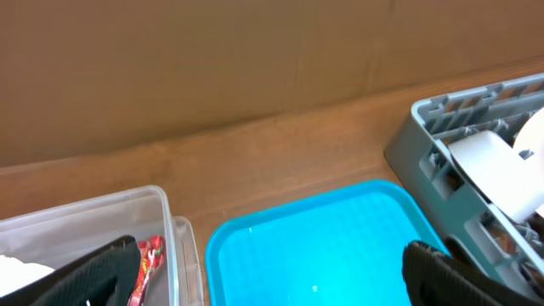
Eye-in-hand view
How far ahead, along the approach direction, is the red wrapper at (151, 246) from the gripper fingers?
about 17.4 cm
State whether the red wrapper at (151, 246) appears left or right of the gripper.
left
